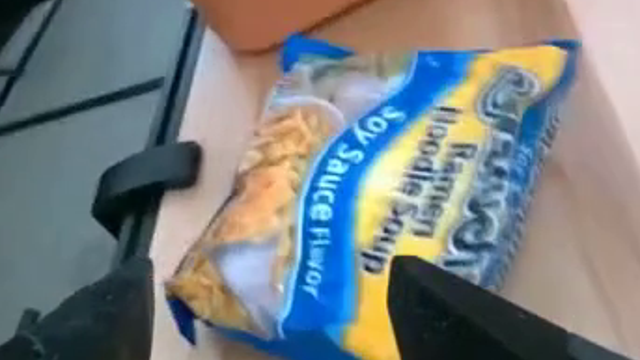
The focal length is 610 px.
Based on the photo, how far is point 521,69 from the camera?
0.215m

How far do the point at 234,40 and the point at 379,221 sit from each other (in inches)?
6.47

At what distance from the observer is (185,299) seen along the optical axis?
0.204 metres

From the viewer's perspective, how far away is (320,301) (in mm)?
181

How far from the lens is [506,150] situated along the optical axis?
0.201m

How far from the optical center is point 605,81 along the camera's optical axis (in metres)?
0.241

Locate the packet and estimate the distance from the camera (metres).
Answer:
(396,228), 0.191 metres

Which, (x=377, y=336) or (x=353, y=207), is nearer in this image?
(x=377, y=336)

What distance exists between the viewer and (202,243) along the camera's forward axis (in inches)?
8.23

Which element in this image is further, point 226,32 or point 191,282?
point 226,32

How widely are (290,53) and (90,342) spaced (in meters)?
0.210

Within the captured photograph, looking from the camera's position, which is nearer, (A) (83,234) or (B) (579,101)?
(B) (579,101)

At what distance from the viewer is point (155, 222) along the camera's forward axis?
27.4cm

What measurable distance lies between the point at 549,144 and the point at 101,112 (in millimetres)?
2035

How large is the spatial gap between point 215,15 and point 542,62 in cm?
15.9

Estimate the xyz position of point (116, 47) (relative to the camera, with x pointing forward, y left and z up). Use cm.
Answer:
(232.9, 82.2, 53.6)

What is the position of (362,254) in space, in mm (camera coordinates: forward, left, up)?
(188, -12, -23)

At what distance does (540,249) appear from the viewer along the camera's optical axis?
20.5cm
